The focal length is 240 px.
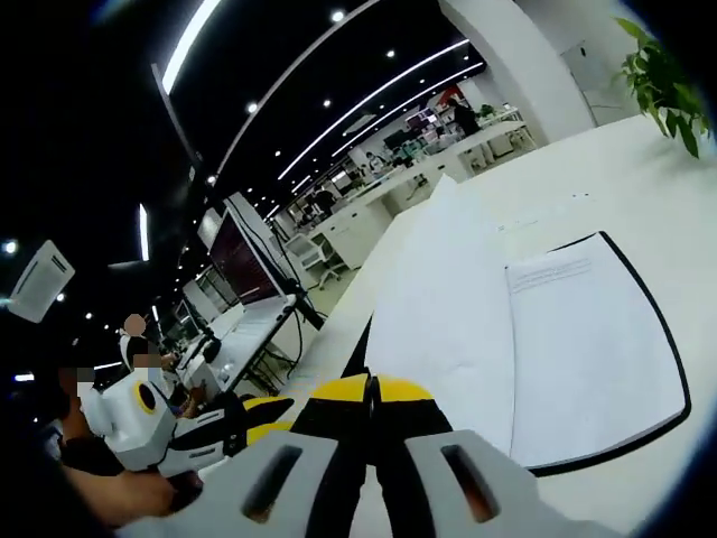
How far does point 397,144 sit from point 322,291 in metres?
3.992

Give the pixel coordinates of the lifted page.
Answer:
(447, 303)

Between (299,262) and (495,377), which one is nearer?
(495,377)

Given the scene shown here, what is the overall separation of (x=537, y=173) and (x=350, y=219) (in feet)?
7.552

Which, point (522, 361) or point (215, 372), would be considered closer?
point (522, 361)

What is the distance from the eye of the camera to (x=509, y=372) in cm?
20.4

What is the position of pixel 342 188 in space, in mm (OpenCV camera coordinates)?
(-638, -2160, 5617)

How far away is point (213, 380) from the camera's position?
128.1 cm

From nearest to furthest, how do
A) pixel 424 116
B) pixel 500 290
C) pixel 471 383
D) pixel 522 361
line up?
1. pixel 522 361
2. pixel 471 383
3. pixel 500 290
4. pixel 424 116

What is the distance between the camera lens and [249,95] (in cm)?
221.3

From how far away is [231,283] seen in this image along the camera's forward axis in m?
0.658

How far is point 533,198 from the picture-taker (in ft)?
1.484

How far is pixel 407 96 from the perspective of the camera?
5.015 m

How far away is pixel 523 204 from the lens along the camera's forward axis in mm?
467

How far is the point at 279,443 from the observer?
51mm

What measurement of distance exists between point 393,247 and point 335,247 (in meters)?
2.241

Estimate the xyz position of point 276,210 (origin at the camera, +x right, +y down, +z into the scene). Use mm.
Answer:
(-2258, -1608, 5378)

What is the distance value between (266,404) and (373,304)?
39.3 centimetres
